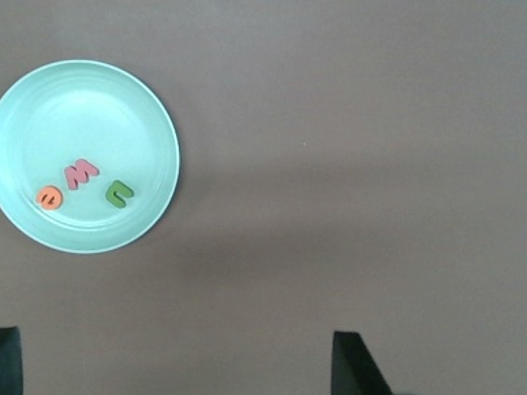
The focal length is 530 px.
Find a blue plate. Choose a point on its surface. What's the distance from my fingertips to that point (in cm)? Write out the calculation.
Where the fingertips would meet: pixel (181, 342), depth ≈ 16.4 cm
Blue plate: pixel (81, 151), depth ≈ 55.4 cm
Ahead = object depth - fingertip depth = 55.4 - 16.4 = 39.0 cm
Right of the fingertips ≈ -13.1 cm
Down from the fingertips ≈ -5.8 cm
Distance = √(ahead² + right² + down²) = √(39.0² + (-13.1)² + (-5.8)²) = 41.5 cm
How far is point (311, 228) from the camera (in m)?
0.57
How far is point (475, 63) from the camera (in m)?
0.54
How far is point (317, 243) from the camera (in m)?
0.57
